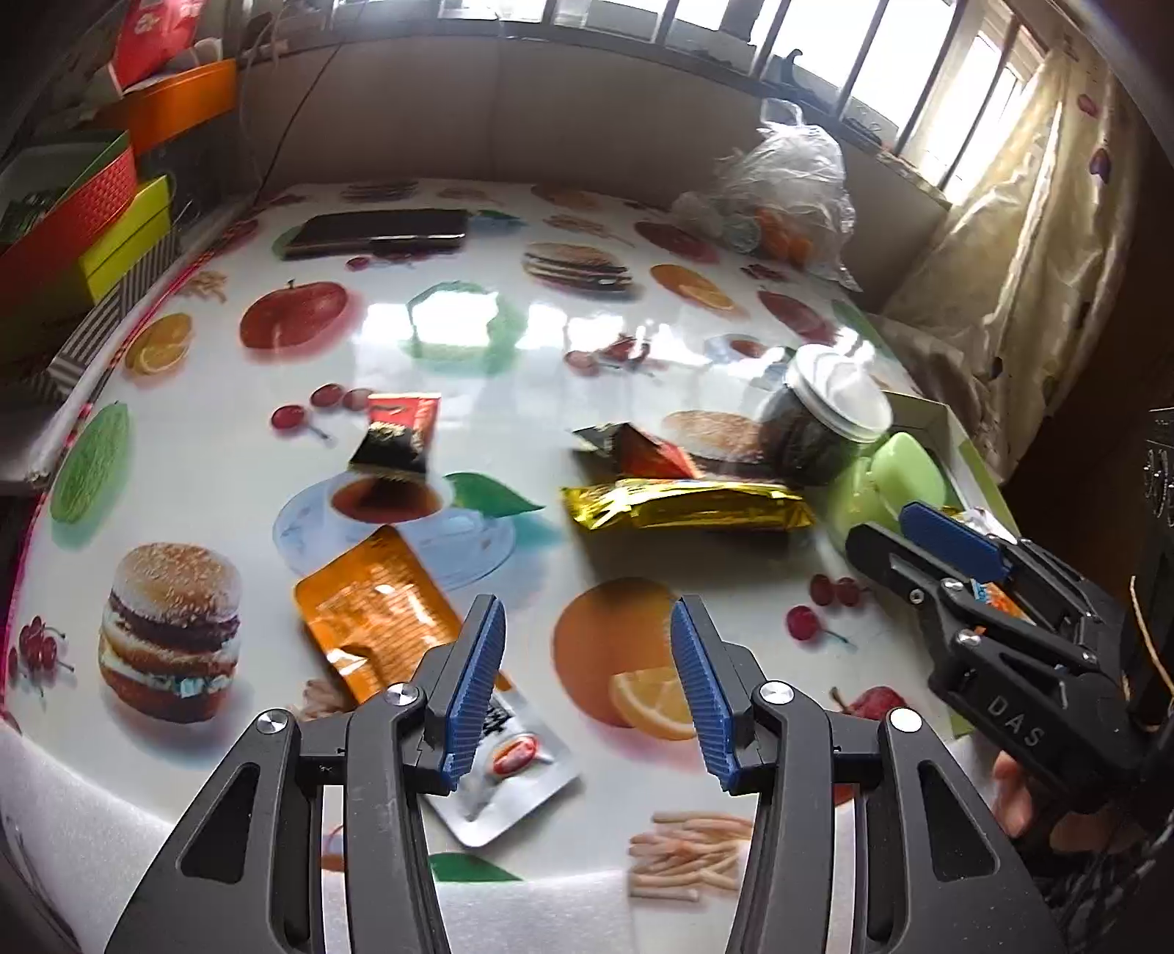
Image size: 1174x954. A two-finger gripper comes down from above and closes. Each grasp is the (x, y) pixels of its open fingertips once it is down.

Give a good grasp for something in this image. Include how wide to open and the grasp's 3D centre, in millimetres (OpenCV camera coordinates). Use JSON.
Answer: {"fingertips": [[348, 438], [449, 440]], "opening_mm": 51, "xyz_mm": [-90, -26, 203]}

